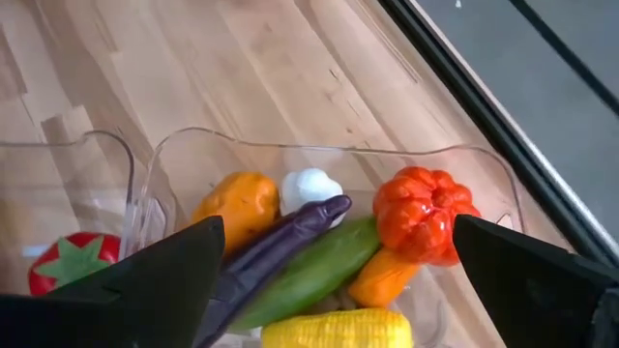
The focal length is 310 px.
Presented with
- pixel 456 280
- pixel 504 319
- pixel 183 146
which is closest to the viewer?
pixel 504 319

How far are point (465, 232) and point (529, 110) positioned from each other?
62.59 inches

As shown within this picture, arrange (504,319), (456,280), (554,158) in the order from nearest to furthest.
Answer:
(504,319)
(456,280)
(554,158)

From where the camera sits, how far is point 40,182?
303 millimetres

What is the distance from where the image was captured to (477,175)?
33.5 cm

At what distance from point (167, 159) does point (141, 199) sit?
47 mm

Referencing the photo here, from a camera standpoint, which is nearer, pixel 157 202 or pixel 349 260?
pixel 349 260

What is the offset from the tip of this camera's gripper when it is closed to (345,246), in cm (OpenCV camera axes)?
(1.6, 4.2, 15.9)

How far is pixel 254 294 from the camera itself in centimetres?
21.9

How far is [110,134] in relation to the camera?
0.322m

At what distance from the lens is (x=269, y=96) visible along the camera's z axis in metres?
0.347

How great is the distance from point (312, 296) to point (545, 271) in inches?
8.12

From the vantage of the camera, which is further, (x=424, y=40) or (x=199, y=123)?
(x=424, y=40)

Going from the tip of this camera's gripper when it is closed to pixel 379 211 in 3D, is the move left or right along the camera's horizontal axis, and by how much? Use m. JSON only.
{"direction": "right", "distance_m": 0.042}

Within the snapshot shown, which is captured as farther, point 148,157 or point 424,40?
point 424,40

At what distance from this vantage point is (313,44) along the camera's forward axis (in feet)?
1.219

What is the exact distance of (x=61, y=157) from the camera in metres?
0.312

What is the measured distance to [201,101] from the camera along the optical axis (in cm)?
34.0

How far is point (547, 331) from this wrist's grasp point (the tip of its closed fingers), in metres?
0.060

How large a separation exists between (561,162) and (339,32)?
1.369 m

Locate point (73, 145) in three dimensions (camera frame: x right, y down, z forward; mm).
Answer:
(-246, -31, 316)

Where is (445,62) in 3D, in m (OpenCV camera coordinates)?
(0.150, -0.131, 0.359)

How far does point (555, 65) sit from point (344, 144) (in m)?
1.646

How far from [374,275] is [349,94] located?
19.9 cm

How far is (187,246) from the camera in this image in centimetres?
8.1

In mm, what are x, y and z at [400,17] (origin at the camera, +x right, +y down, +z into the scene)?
(105, -194, 383)

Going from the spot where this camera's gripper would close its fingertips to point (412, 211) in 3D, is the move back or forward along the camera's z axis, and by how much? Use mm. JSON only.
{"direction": "forward", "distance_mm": 119}
